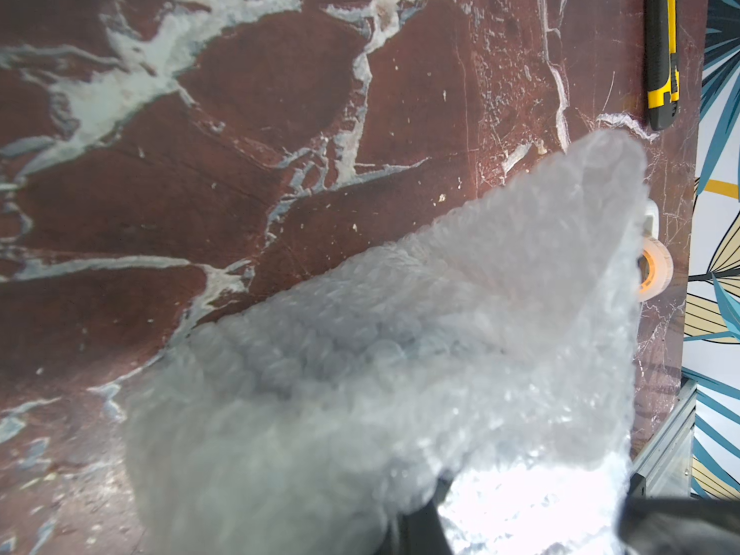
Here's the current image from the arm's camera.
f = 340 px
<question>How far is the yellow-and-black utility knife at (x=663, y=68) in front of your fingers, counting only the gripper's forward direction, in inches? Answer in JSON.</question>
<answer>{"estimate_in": 10.9}</answer>
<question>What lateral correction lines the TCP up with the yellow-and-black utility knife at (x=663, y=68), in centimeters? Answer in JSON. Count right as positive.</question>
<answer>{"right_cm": 24.1}</answer>
